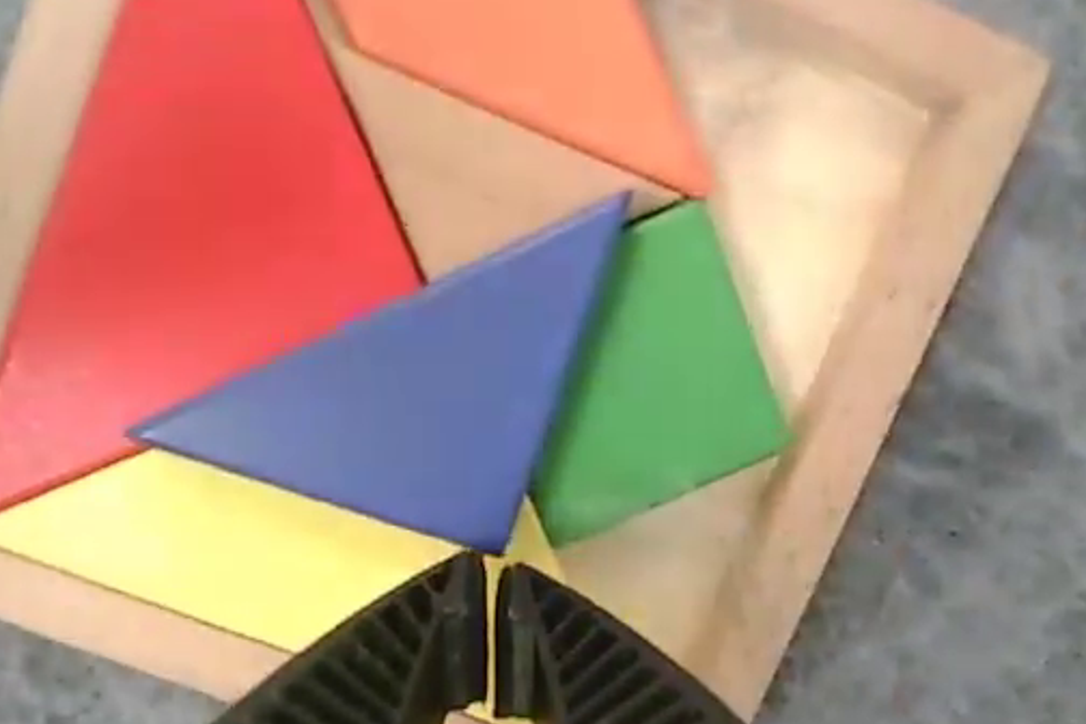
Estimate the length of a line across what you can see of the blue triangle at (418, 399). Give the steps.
Real span ≈ 3.6 cm
Opposite edges: (376, 310), (492, 553)
Apparent span = √((492 - 376)² + (553 - 310)²) = 269 px
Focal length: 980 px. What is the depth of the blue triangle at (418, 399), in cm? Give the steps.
Distance = focal length · real span / apparent span = 980 · 3.6 / 269 = 13.1 cm
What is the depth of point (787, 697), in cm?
15.2
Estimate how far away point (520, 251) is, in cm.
12.7
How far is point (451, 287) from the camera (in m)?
0.127
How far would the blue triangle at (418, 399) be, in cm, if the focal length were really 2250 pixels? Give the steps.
Distance = focal length · real span / apparent span = 2250 · 3.6 / 269 = 30.1 cm
